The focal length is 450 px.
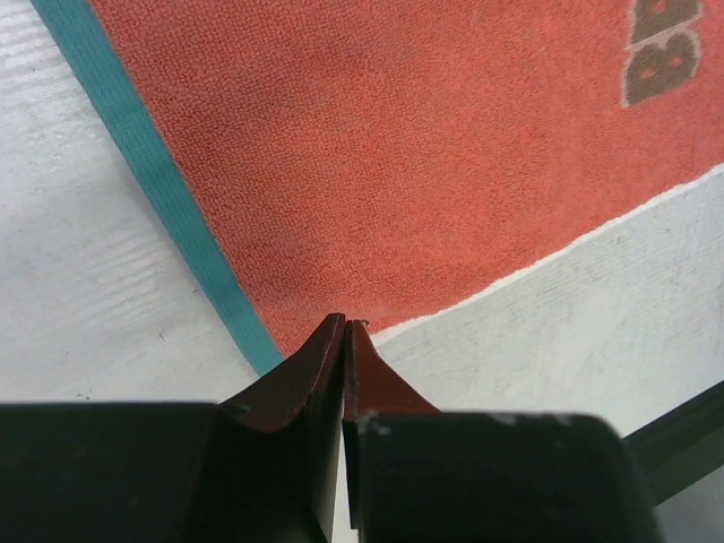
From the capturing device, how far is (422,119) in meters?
0.167

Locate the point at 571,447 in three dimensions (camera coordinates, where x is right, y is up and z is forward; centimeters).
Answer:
(1.5, -1.2, 3.1)

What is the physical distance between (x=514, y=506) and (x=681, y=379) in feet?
1.250

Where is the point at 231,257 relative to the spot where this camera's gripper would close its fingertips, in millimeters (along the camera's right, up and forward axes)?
(-43, 24, 16)

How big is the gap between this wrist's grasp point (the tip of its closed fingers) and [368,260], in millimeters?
45

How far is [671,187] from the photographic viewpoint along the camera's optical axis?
23.3 centimetres

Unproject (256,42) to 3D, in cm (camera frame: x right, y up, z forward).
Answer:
(-3.2, 7.3, 13.8)

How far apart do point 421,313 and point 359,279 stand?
39 millimetres

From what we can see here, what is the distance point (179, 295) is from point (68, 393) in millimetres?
57

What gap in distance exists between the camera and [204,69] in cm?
13.6

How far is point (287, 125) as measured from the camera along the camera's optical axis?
153mm

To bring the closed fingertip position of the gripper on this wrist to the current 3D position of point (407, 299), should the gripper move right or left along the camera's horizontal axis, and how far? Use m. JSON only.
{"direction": "right", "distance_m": 0.027}

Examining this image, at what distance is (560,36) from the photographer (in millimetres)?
173

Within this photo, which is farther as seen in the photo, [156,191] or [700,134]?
[700,134]

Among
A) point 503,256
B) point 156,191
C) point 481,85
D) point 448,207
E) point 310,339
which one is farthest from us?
point 503,256

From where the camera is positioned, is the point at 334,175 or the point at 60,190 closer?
the point at 60,190

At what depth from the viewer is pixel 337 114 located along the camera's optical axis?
0.156 meters

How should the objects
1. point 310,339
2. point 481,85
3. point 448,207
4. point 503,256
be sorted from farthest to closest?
point 503,256 > point 448,207 > point 481,85 > point 310,339

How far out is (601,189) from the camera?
8.50 inches

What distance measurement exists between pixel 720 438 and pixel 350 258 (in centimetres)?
42.3

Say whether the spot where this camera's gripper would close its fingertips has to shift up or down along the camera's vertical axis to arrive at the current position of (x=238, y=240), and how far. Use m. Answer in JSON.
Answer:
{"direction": "up", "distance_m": 0.030}

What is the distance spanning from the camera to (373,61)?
15.2cm

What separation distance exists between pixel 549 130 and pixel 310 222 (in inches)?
4.36

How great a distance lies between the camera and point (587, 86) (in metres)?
0.187

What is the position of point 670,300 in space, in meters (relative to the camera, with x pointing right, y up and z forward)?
(0.196, -0.015, 0.277)

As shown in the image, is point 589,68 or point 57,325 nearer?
point 57,325

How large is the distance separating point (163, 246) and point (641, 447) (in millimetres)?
384
